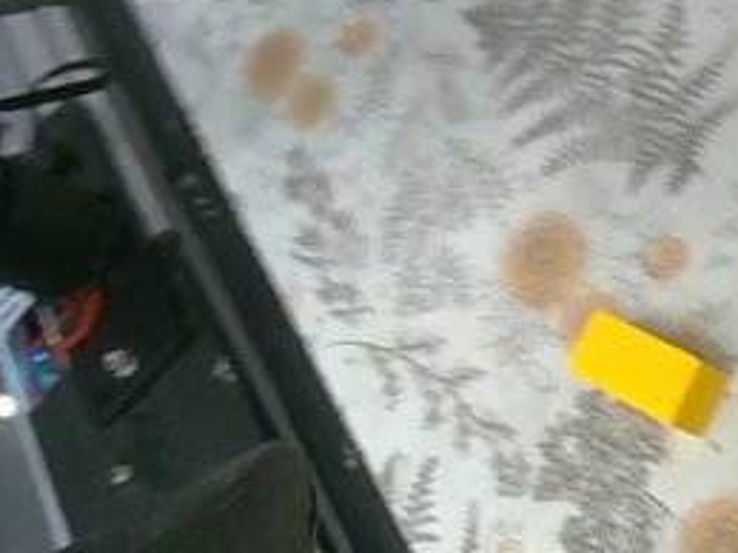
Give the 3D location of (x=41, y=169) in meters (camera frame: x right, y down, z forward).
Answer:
(-0.155, -0.052, 0.664)

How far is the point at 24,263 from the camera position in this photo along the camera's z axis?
25.53 inches

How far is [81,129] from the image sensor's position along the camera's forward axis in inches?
28.98

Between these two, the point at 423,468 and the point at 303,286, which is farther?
the point at 303,286

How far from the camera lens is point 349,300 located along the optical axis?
565 mm

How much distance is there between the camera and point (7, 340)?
0.72 metres

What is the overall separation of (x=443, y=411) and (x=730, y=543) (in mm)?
143

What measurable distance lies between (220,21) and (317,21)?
0.240 feet

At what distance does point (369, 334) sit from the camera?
55.2 centimetres

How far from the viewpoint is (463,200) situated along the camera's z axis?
538 millimetres

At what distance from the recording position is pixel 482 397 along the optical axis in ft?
1.64

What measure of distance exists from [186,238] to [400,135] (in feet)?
0.44

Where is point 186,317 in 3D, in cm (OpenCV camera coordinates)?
(-8.2, 2.0, 62.6)

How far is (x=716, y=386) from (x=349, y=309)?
19.3 cm

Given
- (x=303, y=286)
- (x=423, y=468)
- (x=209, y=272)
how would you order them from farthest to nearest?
(x=209, y=272) > (x=303, y=286) > (x=423, y=468)

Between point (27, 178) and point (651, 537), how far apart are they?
0.36 m

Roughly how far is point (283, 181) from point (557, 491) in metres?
0.23

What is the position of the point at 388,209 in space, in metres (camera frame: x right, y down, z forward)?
(0.011, -0.030, 0.566)

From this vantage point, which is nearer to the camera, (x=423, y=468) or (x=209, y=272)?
(x=423, y=468)

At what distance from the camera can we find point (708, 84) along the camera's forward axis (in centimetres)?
47.2

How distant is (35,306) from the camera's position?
2.340 feet

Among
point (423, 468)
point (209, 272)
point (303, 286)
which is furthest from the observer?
point (209, 272)

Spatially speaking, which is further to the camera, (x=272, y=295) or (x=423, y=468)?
(x=272, y=295)
